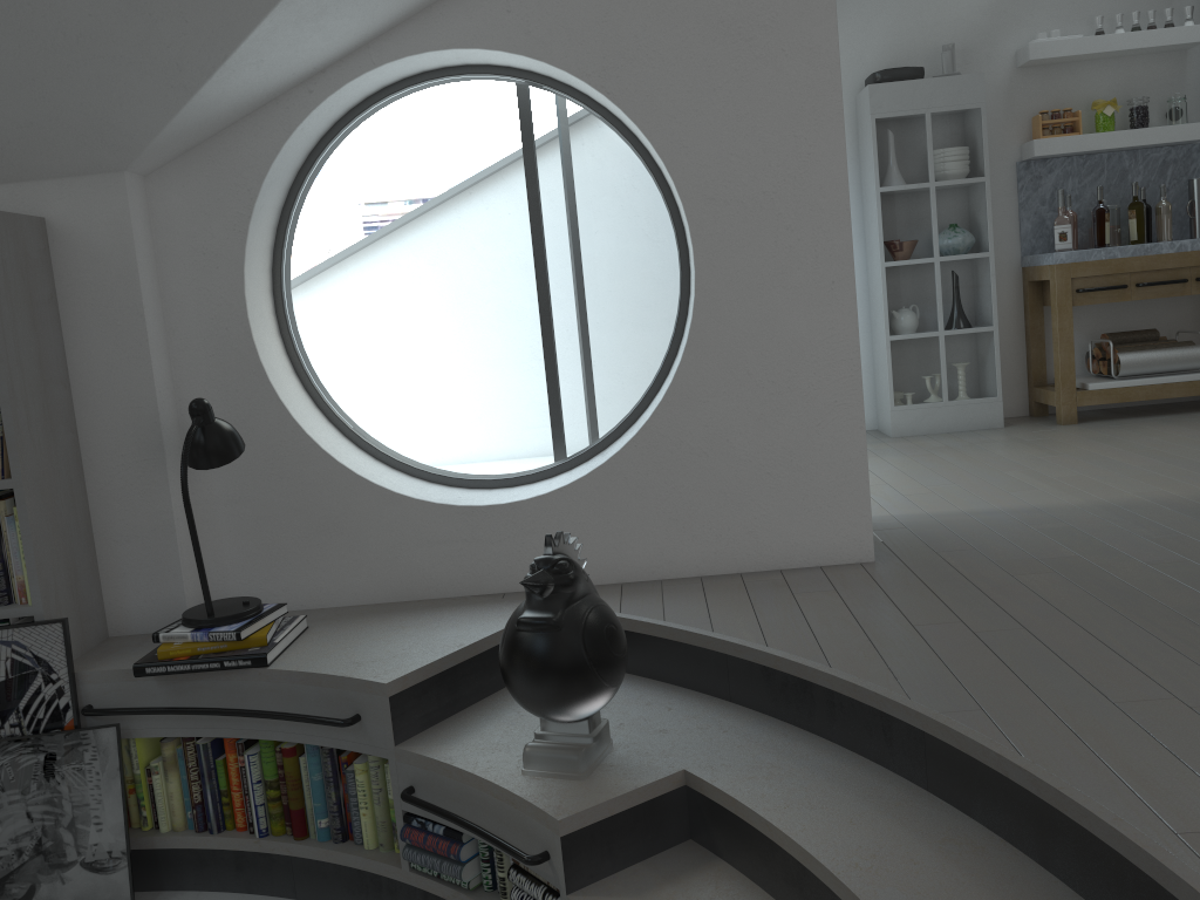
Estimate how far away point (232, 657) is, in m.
3.093
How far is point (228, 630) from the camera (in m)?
3.092
